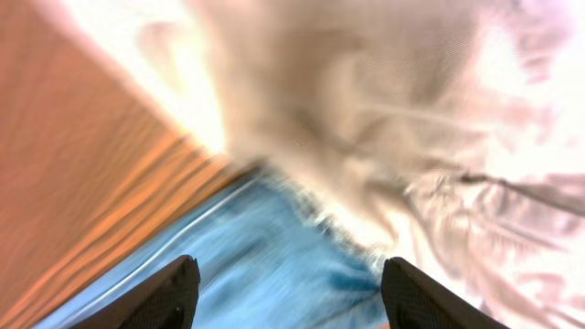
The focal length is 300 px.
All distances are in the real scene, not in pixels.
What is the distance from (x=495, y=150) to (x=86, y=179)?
198mm

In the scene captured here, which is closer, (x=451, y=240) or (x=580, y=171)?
(x=580, y=171)

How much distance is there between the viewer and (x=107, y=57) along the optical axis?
5.08 inches

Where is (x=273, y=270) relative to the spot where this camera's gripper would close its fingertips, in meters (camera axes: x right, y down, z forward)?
(-0.010, 0.035, 0.097)

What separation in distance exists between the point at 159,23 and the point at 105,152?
0.284ft

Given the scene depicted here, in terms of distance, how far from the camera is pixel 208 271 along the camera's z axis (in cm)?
19.3

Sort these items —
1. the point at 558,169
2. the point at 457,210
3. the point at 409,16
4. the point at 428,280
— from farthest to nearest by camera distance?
1. the point at 457,210
2. the point at 558,169
3. the point at 409,16
4. the point at 428,280

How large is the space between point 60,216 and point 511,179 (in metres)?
0.24

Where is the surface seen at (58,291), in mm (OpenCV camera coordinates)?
(-163, 90, 206)

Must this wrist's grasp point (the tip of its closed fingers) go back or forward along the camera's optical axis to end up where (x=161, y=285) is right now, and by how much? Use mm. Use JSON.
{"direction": "back", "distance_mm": 24}

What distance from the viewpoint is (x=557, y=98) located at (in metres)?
0.10

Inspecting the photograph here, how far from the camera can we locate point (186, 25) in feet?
0.32

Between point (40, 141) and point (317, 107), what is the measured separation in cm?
14.3

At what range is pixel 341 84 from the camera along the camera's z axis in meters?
0.11

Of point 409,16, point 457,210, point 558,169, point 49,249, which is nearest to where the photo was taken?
point 409,16

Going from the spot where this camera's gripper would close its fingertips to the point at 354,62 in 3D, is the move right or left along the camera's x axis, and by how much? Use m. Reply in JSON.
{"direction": "right", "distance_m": 0.023}

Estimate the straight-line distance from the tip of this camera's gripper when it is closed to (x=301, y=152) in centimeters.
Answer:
5.1

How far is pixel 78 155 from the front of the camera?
0.503 feet

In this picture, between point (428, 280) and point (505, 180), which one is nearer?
point (428, 280)

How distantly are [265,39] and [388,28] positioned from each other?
4.1 cm

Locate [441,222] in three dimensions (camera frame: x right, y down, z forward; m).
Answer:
(0.076, 0.030, 0.148)

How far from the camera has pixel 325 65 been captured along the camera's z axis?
0.10m

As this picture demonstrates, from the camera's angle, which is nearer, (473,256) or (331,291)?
(473,256)

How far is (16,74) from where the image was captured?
0.438ft

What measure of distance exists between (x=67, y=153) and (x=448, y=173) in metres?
0.19

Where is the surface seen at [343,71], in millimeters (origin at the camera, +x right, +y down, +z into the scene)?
(19, -33, 106)

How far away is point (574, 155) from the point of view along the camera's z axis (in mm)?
111
